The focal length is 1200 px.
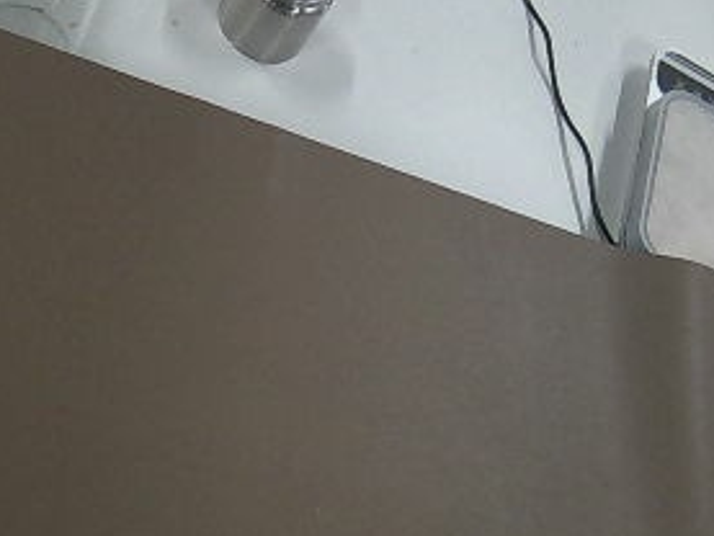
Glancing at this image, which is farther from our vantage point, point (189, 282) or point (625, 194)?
point (625, 194)

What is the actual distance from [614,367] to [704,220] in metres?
0.21

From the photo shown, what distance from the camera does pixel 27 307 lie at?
1.560ft

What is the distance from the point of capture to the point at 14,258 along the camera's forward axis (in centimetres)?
48.2

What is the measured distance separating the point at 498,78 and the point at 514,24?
5.3 centimetres

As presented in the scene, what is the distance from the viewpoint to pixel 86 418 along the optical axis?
0.47m

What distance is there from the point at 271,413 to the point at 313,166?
0.13 meters

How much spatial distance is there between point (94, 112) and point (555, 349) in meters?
0.24

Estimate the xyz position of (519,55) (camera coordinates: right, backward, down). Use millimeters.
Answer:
(109, -814, -143)

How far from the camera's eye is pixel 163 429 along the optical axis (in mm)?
479

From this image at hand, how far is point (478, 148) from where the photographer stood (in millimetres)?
761

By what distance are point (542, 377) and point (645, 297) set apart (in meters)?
0.08

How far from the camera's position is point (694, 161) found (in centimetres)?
78.8

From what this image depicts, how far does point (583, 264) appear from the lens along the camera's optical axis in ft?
2.02

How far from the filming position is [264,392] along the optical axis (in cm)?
50.5

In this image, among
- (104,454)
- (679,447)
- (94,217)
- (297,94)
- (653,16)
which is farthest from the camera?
(653,16)

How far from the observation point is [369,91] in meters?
0.74

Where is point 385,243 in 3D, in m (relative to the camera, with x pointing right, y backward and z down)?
(0.013, -0.566, -0.011)

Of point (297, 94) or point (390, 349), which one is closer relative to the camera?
point (390, 349)

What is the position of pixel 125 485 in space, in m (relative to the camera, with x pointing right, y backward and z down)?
(-0.090, -0.462, 0.085)

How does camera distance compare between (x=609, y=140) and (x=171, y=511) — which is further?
(x=609, y=140)

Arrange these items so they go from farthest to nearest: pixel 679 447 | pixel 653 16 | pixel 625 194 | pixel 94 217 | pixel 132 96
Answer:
1. pixel 653 16
2. pixel 625 194
3. pixel 679 447
4. pixel 132 96
5. pixel 94 217

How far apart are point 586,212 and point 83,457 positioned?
16.47 inches
